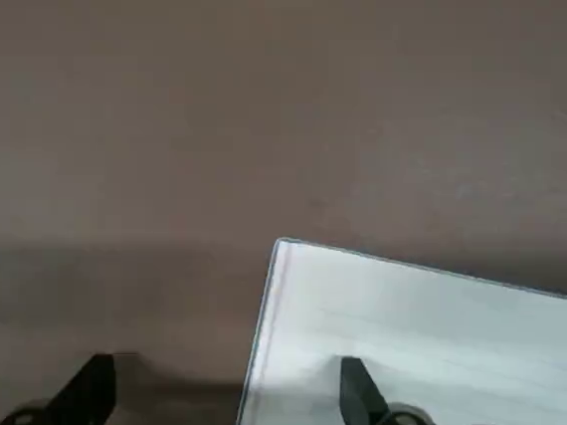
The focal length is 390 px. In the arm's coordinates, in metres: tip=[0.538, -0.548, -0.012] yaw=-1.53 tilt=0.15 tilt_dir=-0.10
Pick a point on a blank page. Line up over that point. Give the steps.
Blank page: pixel (466, 349)
Going straight down, the gripper lands at: (230, 361)
Gap right in the image ~ 0.085 m
Gap up in the image ~ 0.010 m
Image right, in the arm's axes = (cos(yaw), sin(yaw)) = (cos(-1.53), sin(-1.53)) = (0.041, -0.999)
Image up, in the arm's axes = (-sin(yaw), cos(yaw)) = (0.999, 0.041)
Move = gap right * image right + gap up * image up = 0.085 * (0.041, -0.999) + 0.010 * (0.999, 0.041) = (0.013, -0.085) m
Target = tip + move = (0.538, -0.548) + (0.013, -0.085) = (0.551, -0.633) m
Length of the move = sqrt(0.013**2 + (-0.085)**2) = 0.086 m
Lined up before the move (within 0.02 m)? 0.086 >= 0.02, so no
